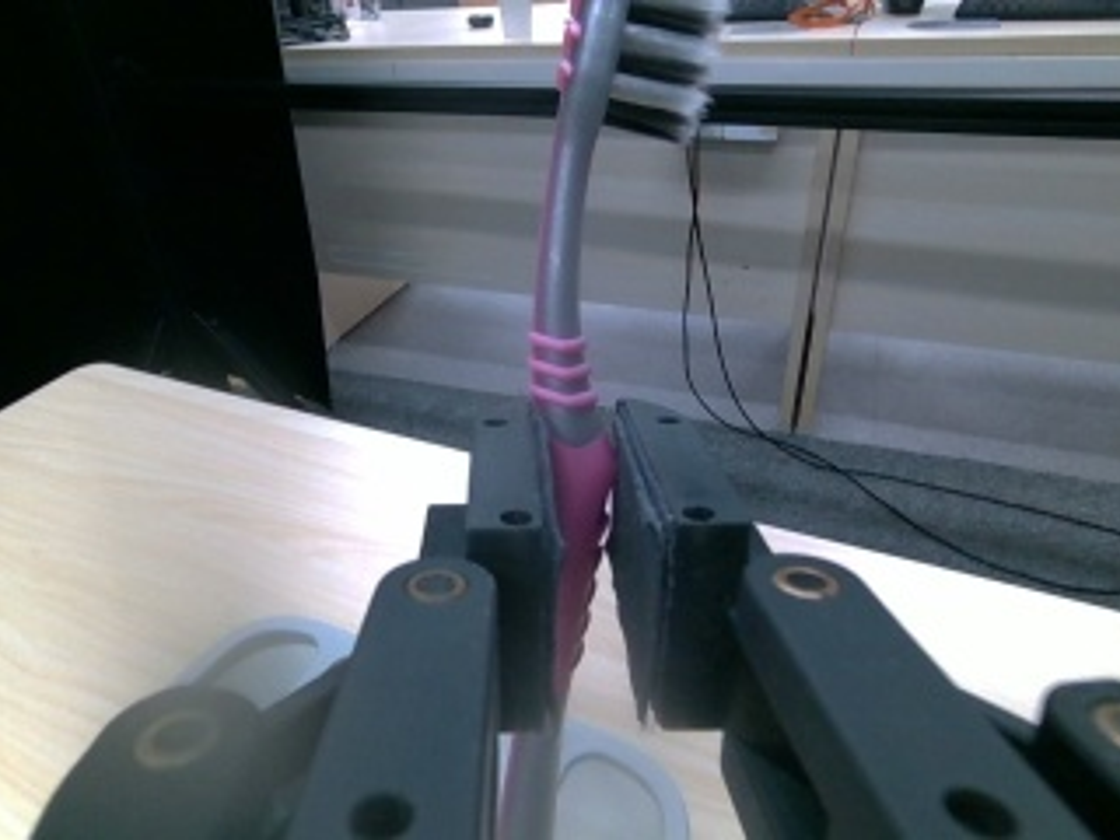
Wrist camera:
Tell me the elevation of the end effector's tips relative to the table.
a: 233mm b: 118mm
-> a
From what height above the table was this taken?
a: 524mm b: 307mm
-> b
